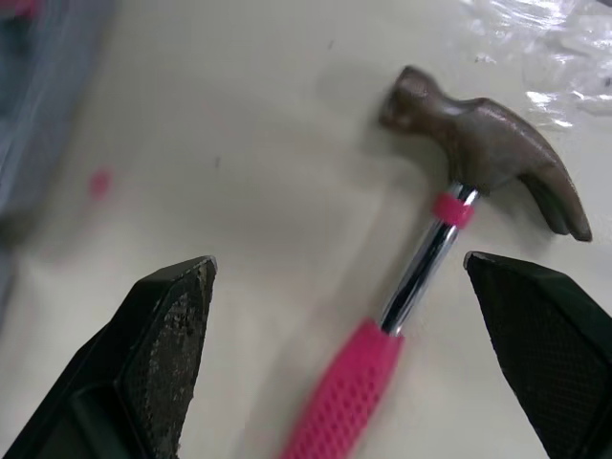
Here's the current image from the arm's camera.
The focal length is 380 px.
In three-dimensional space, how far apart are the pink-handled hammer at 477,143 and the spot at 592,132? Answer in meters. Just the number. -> 0.039
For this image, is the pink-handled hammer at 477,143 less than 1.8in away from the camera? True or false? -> False.
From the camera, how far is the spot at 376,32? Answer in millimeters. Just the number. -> 114
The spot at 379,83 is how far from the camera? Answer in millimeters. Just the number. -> 116
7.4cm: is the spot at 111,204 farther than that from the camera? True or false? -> True.
